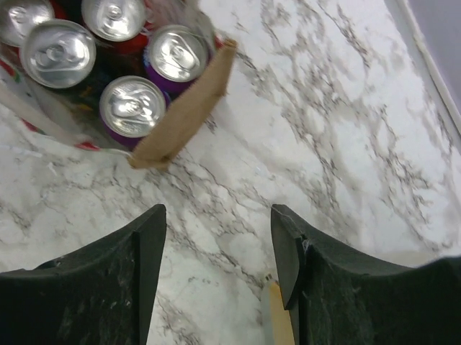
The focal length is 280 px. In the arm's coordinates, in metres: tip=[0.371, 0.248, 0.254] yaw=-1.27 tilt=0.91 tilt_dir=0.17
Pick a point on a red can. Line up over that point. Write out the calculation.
Red can: pixel (116, 21)
Going straight down, the gripper lands at: (196, 190)
Gap right in the picture ~ -0.077 m
Gap up in the picture ~ 0.158 m
Picture right, in the arm's axes = (cos(yaw), sin(yaw)) = (cos(-1.27), sin(-1.27)) = (0.296, -0.955)
Picture up, in the arm's axes = (-sin(yaw), cos(yaw)) = (0.955, 0.296)
Move = gap right * picture right + gap up * picture up = -0.077 * (0.296, -0.955) + 0.158 * (0.955, 0.296) = (0.128, 0.120) m
Target = tip + move = (0.371, 0.248) + (0.128, 0.120) = (0.499, 0.368) m
Distance to move = sqrt(0.128**2 + 0.120**2) = 0.175 m
Lined up before moving (within 0.02 m)? 0.175 >= 0.02, so no
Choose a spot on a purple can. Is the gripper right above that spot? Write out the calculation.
Purple can: pixel (133, 104)
Going straight down, the gripper lands at: (196, 190)
Gap right in the picture ~ -0.060 m
Gap up in the picture ~ 0.080 m
Picture right, in the arm's axes = (cos(yaw), sin(yaw)) = (cos(-1.27), sin(-1.27)) = (0.296, -0.955)
Picture up, in the arm's axes = (-sin(yaw), cos(yaw)) = (0.955, 0.296)
Move = gap right * picture right + gap up * picture up = -0.060 * (0.296, -0.955) + 0.080 * (0.955, 0.296) = (0.059, 0.081) m
Target = tip + move = (0.371, 0.248) + (0.059, 0.081) = (0.430, 0.329) m
Distance to move = sqrt(0.059**2 + 0.081**2) = 0.100 m
Lined up (within 0.02 m)? 0.100 >= 0.02, so no
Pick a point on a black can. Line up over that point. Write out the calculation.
Black can: pixel (58, 52)
Going straight down, the gripper lands at: (196, 190)
Gap right in the picture ~ -0.112 m
Gap up in the picture ~ 0.114 m
Picture right, in the arm's axes = (cos(yaw), sin(yaw)) = (cos(-1.27), sin(-1.27)) = (0.296, -0.955)
Picture up, in the arm's axes = (-sin(yaw), cos(yaw)) = (0.955, 0.296)
Move = gap right * picture right + gap up * picture up = -0.112 * (0.296, -0.955) + 0.114 * (0.955, 0.296) = (0.076, 0.141) m
Target = tip + move = (0.371, 0.248) + (0.076, 0.141) = (0.447, 0.389) m
Distance to move = sqrt(0.076**2 + 0.141**2) = 0.160 m
Lined up before moving (within 0.02 m)? 0.160 >= 0.02, so no
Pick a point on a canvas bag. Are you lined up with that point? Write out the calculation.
Canvas bag: pixel (202, 98)
Going straight down, the gripper lands at: (196, 190)
Gap right in the picture ~ 0.002 m
Gap up in the picture ~ 0.093 m
Picture right, in the arm's axes = (cos(yaw), sin(yaw)) = (cos(-1.27), sin(-1.27)) = (0.296, -0.955)
Picture up, in the arm's axes = (-sin(yaw), cos(yaw)) = (0.955, 0.296)
Move = gap right * picture right + gap up * picture up = 0.002 * (0.296, -0.955) + 0.093 * (0.955, 0.296) = (0.089, 0.026) m
Target = tip + move = (0.371, 0.248) + (0.089, 0.026) = (0.460, 0.274) m
Distance to move = sqrt(0.089**2 + 0.026**2) = 0.093 m
Lined up (within 0.02 m)? 0.093 >= 0.02, so no
